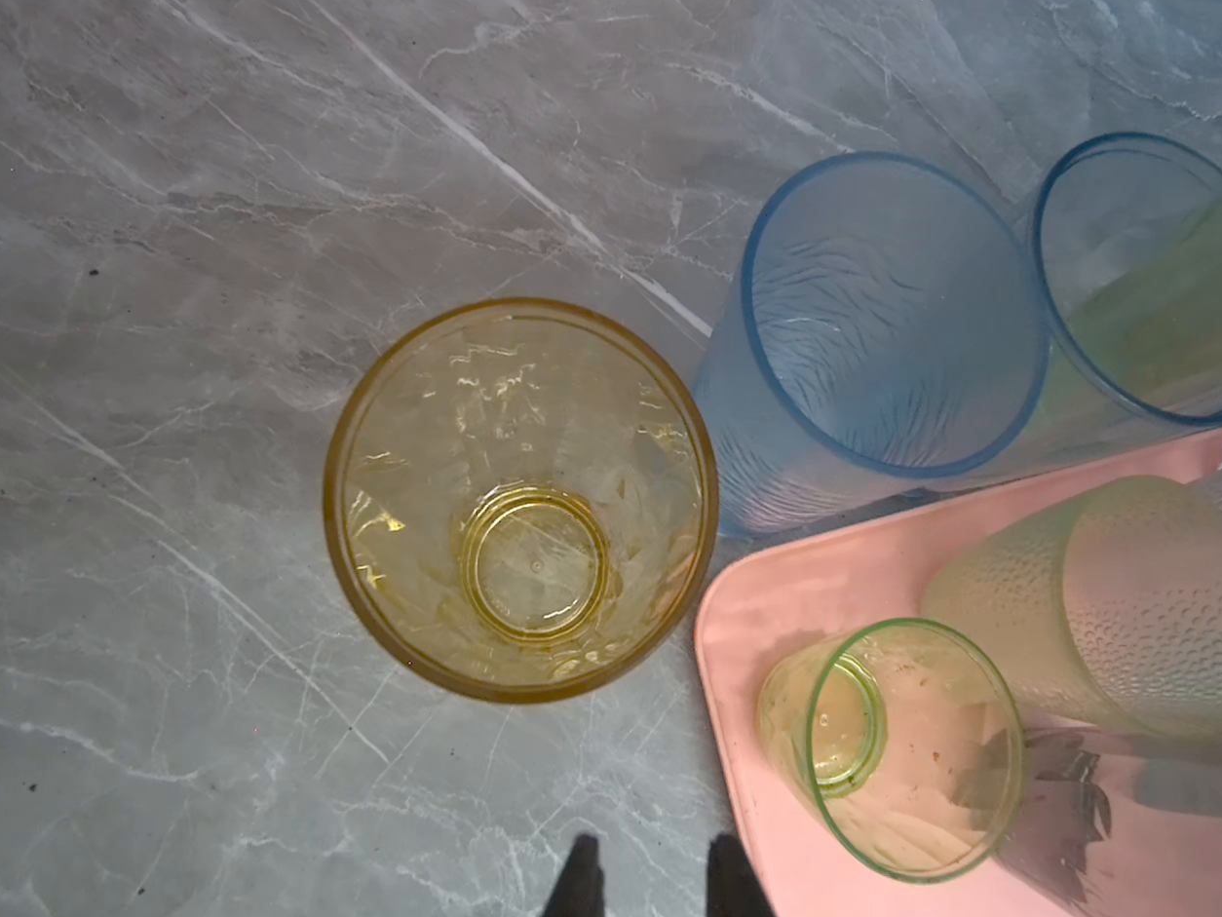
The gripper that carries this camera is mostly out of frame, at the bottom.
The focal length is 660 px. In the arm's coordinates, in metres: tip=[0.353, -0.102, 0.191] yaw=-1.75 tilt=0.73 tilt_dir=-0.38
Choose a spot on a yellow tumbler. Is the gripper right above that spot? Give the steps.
Yellow tumbler: pixel (520, 500)
Going straight down, the gripper lands at: (584, 747)
Error right in the picture ≈ -0.029 m
Error up in the picture ≈ 0.093 m
Picture right, in the arm's axes = (cos(yaw), sin(yaw)) = (cos(-1.75), sin(-1.75)) = (-0.178, -0.984)
Picture up, in the arm's axes = (-sin(yaw), cos(yaw)) = (0.984, -0.178)
Move = error right × picture right + error up × picture up = -0.029 × (-0.178, -0.984) + 0.093 × (0.984, -0.178) = (0.097, 0.012) m
Goal = tip + move = (0.353, -0.102) + (0.097, 0.012) = (0.450, -0.090) m
Length of the move = √(0.097² + 0.012²) = 0.098 m
Lined up (within 0.02 m)? 0.098 ≥ 0.02, so no
